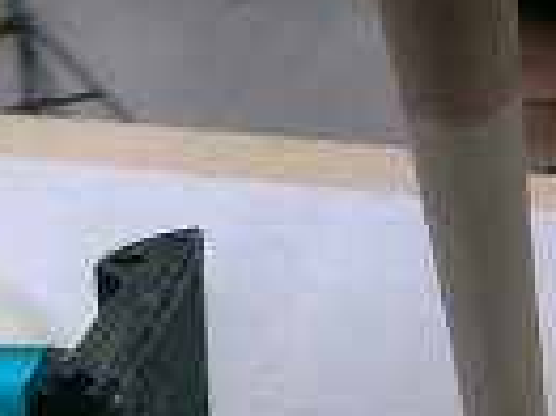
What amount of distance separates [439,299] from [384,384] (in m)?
0.072

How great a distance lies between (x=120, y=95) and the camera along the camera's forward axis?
243.9cm

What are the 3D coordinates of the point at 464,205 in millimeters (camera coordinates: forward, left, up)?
(105, -22, 0)

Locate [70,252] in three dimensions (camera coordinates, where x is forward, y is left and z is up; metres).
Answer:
(0.492, 0.108, -0.024)

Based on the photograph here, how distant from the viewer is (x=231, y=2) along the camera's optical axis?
317.5cm

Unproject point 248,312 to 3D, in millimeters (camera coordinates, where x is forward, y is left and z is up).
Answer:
(441, 14, -50)

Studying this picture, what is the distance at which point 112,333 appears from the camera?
8.2cm

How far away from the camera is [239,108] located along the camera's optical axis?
2.372 meters

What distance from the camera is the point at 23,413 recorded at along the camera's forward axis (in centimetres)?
7.8

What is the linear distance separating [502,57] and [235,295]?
35.9 centimetres

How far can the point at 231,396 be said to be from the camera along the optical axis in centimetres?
38.7

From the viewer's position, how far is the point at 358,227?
0.512 m

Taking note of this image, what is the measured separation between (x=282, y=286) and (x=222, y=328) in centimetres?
4.5

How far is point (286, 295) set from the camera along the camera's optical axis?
1.485 feet

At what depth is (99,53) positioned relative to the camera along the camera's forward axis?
272.0cm
